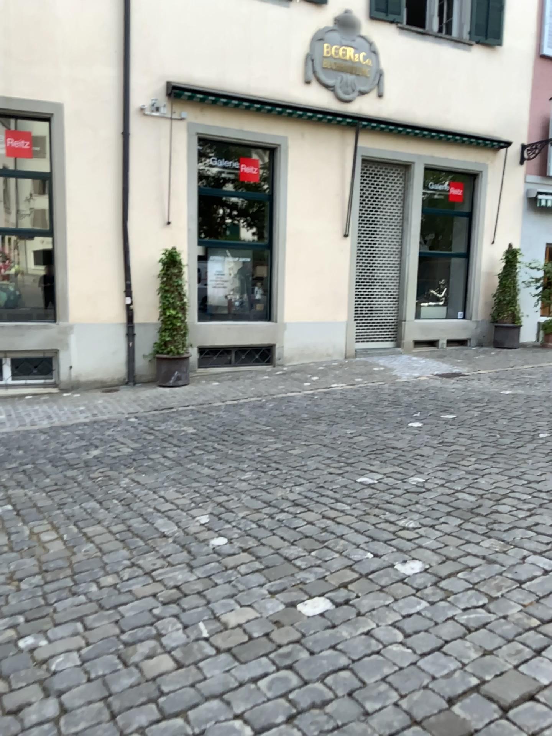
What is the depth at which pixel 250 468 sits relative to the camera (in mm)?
4957

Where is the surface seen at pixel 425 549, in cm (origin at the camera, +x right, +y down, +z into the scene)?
(78, 97, 320)

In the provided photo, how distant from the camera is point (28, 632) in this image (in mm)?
2619

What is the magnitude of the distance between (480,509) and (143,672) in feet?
7.54

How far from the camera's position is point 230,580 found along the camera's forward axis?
2.99m

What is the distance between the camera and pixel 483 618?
8.22 feet

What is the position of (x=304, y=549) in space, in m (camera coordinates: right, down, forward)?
(0.15, 1.00, 3.31)

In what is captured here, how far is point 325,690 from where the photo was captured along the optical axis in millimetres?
2125

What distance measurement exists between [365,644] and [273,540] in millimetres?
1144

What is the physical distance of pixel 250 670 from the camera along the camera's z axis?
2.26 meters

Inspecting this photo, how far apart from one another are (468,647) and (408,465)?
97.2 inches

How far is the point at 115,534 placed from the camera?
371cm

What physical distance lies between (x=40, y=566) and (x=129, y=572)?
54cm

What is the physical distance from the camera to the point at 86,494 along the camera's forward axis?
4527mm

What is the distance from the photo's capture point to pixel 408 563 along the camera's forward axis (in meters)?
3.04

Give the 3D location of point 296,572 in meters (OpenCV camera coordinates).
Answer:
(0.09, 1.03, 3.03)
